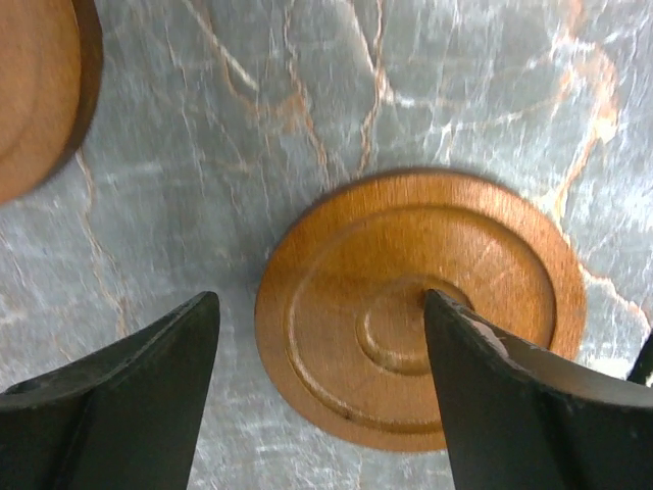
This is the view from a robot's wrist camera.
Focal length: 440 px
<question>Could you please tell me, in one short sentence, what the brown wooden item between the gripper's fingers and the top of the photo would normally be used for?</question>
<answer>It looks like a coaster or trivet, which is normally used to protect a surface from cups or dishes.</answer>
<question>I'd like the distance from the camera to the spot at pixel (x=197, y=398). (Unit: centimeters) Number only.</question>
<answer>12.2</answer>
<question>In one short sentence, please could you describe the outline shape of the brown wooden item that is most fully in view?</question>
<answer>It has a round outline, which looks slightly oval from this angle.</answer>
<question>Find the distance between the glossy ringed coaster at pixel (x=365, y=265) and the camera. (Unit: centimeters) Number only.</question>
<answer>14.5</answer>
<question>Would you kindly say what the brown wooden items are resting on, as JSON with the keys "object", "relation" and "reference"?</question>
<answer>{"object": "brown wooden items", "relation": "on", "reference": "grey marble-patterned surface"}</answer>
